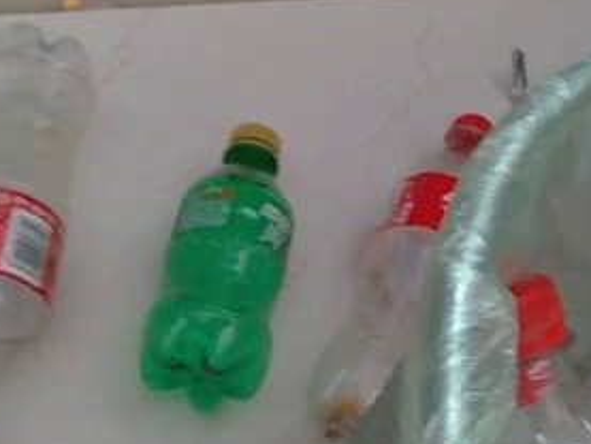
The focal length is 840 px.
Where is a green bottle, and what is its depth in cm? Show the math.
Position in the image: (205, 338)
Opposite edges: (168, 252), (282, 280)
Size in pixels = √((282 - 168)² + (280 - 252)²) = 117 px
Physical size ≈ 5.7 cm
Distance from the camera = focal length × physical size / size in pixels = 840 × 5.7 / 117 = 40.9 cm
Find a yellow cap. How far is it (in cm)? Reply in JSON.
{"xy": [252, 131], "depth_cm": 46.6}
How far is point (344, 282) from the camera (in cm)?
48.5
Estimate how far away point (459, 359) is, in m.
0.132
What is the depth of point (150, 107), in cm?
50.5
